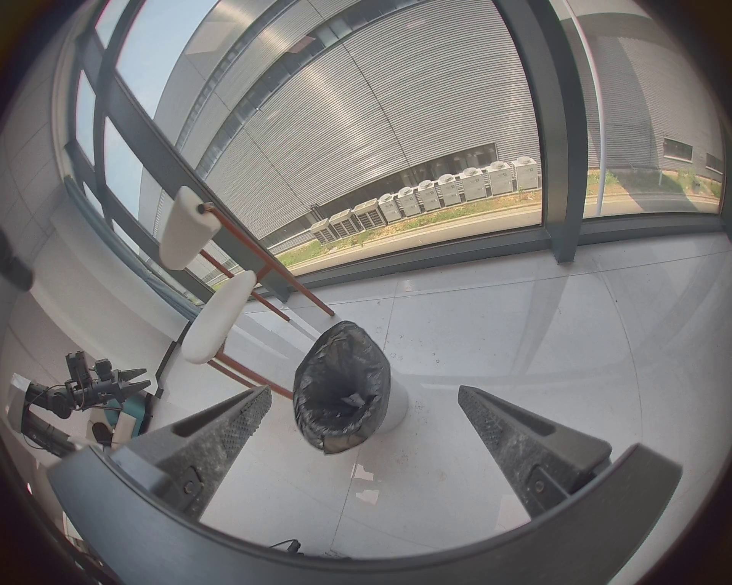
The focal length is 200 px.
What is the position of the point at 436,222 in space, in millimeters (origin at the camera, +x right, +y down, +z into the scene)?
(281, -276, 722)

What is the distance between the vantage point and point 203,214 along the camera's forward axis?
1.430 ft

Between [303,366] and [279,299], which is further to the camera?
[279,299]

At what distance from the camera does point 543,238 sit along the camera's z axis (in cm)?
54.1

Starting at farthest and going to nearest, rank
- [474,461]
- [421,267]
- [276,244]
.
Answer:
[276,244]
[421,267]
[474,461]

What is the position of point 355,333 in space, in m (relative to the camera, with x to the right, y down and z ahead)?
(-0.021, 0.092, 0.450)

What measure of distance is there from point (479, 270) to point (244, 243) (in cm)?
86.8

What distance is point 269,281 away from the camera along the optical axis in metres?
1.151

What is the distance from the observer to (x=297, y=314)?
1099mm

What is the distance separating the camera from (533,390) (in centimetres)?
37.4

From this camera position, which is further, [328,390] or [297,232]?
[297,232]

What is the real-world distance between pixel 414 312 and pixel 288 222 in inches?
29.35

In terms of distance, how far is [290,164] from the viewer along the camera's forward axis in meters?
0.680

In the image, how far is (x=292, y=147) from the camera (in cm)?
61.9

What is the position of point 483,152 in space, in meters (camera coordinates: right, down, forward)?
(0.371, -0.440, 0.478)

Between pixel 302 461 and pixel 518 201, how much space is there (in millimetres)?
1186

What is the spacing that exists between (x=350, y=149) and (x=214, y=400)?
5.125ft

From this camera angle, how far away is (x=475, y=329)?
0.565 metres

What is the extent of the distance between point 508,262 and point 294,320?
3.511ft

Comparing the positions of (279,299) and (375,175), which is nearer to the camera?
(375,175)

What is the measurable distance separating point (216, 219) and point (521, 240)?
1038mm

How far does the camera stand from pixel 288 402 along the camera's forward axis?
2.421ft

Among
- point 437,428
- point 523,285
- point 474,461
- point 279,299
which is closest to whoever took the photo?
point 474,461
